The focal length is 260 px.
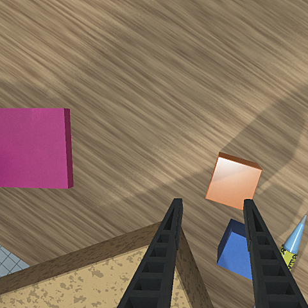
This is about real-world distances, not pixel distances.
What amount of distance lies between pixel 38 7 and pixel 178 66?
0.308 feet

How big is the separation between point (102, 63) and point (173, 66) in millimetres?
44

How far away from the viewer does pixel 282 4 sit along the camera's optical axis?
0.451 ft

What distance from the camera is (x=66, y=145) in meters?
0.176

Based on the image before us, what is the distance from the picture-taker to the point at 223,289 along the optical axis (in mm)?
164

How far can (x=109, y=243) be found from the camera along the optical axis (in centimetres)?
16.9

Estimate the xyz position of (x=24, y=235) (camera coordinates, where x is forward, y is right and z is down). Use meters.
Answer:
(0.197, -0.086, 0.055)

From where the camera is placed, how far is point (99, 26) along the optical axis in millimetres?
167

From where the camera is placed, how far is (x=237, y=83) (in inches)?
5.85

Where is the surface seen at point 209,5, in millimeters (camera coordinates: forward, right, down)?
(148, 32, -85)

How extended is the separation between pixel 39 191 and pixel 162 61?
117 mm

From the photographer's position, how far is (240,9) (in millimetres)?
144

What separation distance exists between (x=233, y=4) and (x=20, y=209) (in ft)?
0.615

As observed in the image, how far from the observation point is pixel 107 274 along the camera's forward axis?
0.466ft

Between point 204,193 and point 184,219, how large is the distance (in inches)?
0.82

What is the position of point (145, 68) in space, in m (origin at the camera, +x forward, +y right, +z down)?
(0.162, -0.004, -0.052)

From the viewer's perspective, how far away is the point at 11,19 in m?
0.181
